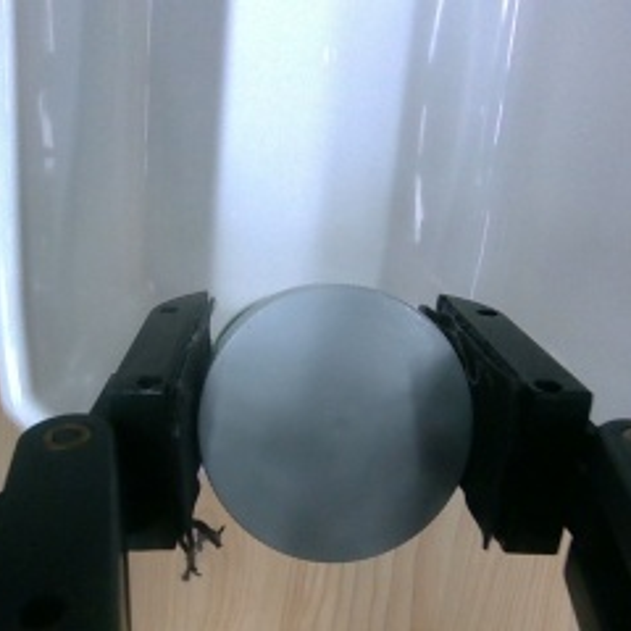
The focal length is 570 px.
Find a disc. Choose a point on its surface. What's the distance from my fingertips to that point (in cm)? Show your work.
Where the fingertips would meet: pixel (309, 348), depth ≈ 11.2 cm
Disc: pixel (337, 400), depth ≈ 7.8 cm
Forward = object depth − fingertip depth = 7.8 − 11.2 = -3.4 cm
Right of the fingertips ≈ 0.1 cm
Down from the fingertips ≈ 0.5 cm
Distance = √(forward² + right² + down²) = √((-3.4)² + 0.1² + 0.5²) = 3.4 cm
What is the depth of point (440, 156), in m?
0.25
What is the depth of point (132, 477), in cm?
7.6
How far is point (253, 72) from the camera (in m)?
0.23
